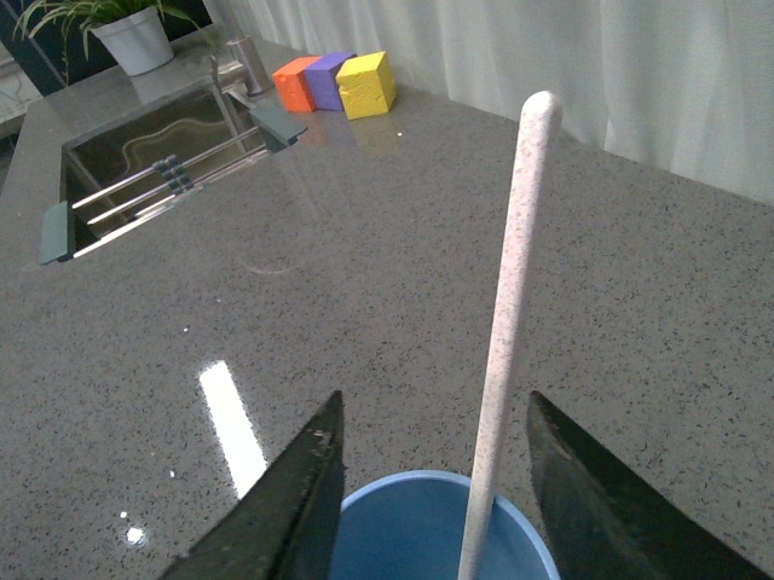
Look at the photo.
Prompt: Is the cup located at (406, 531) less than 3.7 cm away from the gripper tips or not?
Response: no

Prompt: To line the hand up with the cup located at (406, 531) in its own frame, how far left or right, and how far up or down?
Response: left 0.1 cm; down 8.7 cm

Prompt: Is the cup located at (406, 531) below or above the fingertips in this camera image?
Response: below

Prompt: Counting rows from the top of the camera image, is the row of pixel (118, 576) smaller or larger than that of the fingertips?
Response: larger

